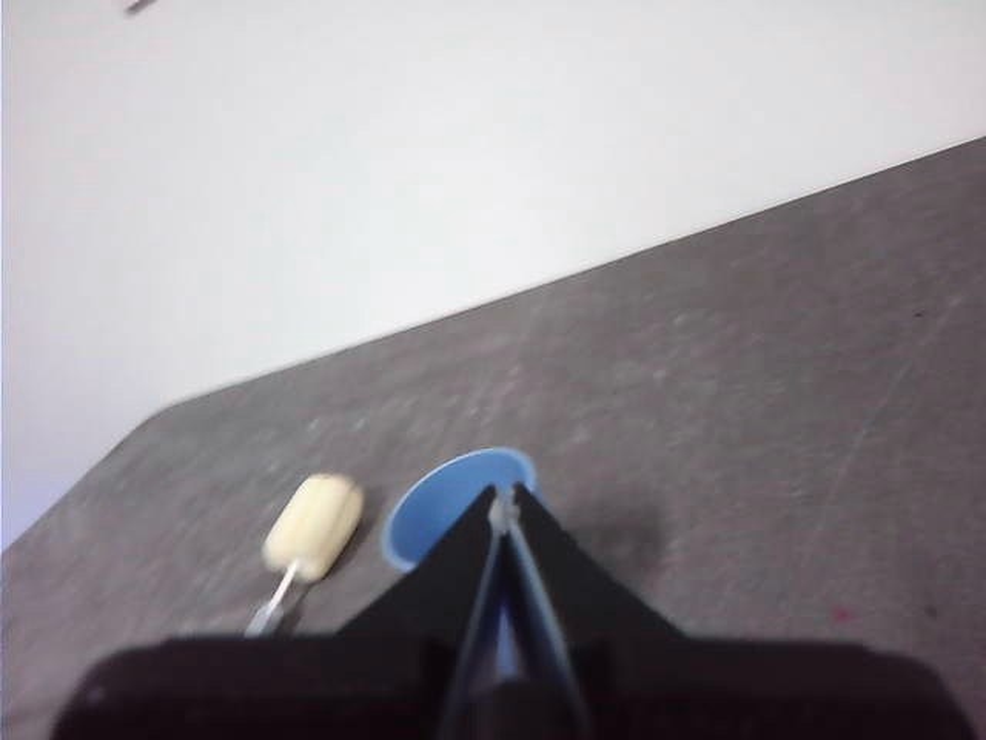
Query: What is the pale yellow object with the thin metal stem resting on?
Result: It is resting on the dark, greyish-brown surface.
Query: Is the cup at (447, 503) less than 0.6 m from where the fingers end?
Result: Yes.
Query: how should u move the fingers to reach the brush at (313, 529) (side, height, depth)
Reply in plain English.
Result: Shift 0.140 m to the left, 0.223 m down and 0.318 m forward.
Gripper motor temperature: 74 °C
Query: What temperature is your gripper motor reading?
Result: 74 °C
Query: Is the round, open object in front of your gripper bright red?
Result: No, the round, open object is blue.
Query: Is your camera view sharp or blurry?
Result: The view is rather blurry, with soft edges on the objects.
